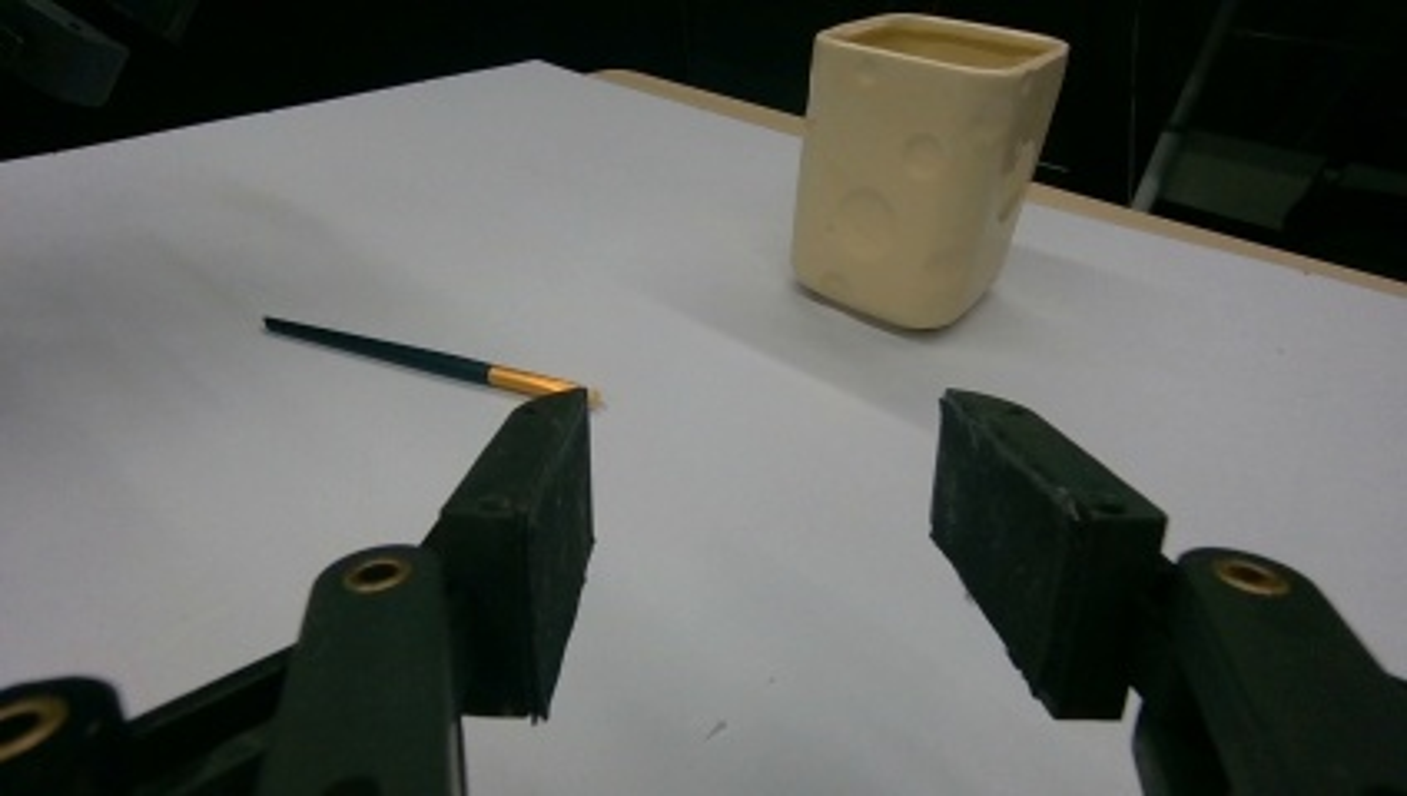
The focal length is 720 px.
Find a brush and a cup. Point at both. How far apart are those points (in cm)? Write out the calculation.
Brush: at (413, 356), depth ≈ 27.8 cm
Cup: at (920, 164), depth ≈ 26.5 cm
Difference across the image ≈ 20.4 cm
Depth difference = 27.8 − 26.5 = 1.3 cm
Straight-line distance = √(difference across the image² + depth difference²) = √(20.4² + 1.3²) = 20.4 cm
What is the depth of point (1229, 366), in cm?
30.2
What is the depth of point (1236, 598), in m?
0.063
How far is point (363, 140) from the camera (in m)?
0.476
